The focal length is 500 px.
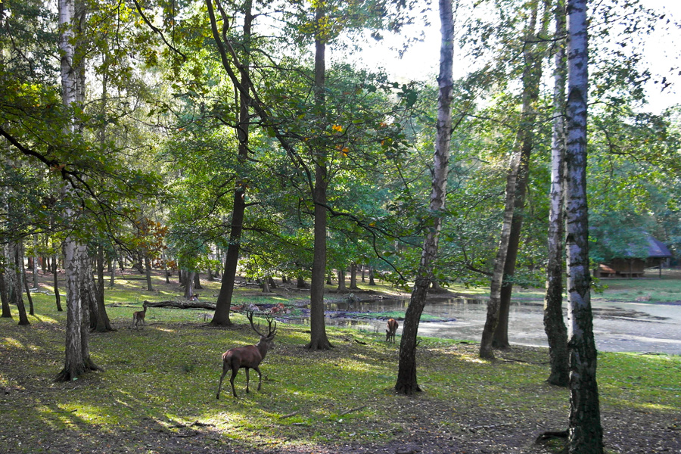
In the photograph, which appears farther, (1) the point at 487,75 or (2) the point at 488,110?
(2) the point at 488,110

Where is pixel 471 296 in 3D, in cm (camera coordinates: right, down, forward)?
(1158, 611, 4450)

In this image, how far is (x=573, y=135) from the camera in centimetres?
546

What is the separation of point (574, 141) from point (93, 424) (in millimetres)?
7020

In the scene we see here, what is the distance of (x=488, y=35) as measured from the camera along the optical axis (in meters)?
9.25

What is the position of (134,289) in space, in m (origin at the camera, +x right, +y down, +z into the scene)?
(-15.12, 4.58, 36.97)

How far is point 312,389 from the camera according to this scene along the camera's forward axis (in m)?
9.45

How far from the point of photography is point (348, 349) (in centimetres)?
1527

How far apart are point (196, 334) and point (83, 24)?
31.5ft

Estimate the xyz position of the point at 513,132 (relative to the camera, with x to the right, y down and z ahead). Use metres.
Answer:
(3.93, -2.16, 11.47)

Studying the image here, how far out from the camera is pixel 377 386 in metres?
9.91

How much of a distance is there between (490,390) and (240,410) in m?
5.10

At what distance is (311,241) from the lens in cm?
1786

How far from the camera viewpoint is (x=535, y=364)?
13.7 meters

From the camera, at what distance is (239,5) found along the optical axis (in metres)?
10.6

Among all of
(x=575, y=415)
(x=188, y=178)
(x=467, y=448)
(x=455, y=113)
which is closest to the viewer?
(x=575, y=415)

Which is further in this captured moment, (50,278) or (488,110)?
(50,278)

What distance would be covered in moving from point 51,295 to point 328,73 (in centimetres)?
2353

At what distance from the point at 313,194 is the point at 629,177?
8.94m

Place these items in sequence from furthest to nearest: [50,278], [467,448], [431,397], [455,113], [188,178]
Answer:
1. [50,278]
2. [188,178]
3. [455,113]
4. [431,397]
5. [467,448]

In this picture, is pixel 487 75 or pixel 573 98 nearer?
pixel 573 98

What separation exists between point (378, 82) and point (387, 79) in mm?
267

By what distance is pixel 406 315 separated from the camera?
8.98m
